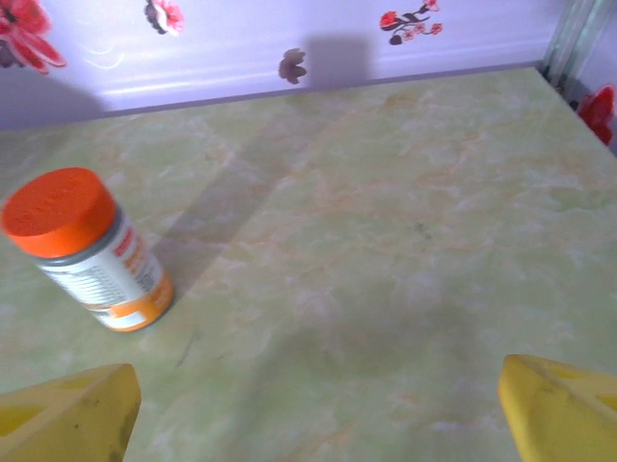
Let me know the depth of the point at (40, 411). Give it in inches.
Roughly 2.7 inches.
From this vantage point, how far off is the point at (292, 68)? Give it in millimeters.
Somewhere near 439 millimeters.
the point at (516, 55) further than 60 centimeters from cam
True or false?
false
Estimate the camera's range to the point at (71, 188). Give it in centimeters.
Approximately 19.7 centimeters.
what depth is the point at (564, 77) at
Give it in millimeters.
The depth is 447 millimeters.
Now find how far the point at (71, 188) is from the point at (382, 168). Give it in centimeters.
24.5 centimeters
